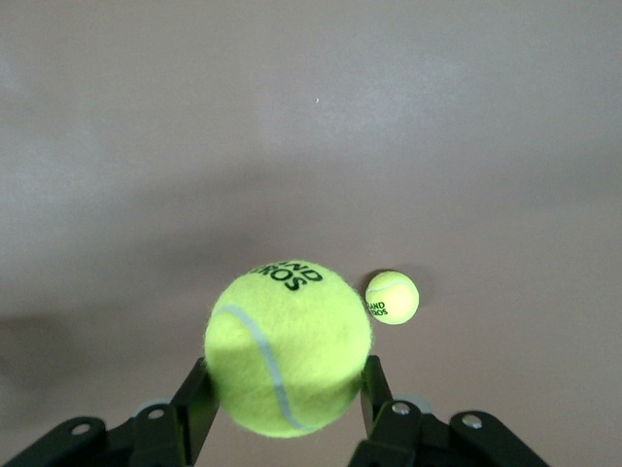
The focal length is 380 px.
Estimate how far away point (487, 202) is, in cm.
48.9
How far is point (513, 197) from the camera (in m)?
0.487
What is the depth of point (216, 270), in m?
0.507
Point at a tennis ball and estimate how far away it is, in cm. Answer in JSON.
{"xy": [289, 348], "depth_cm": 12.9}
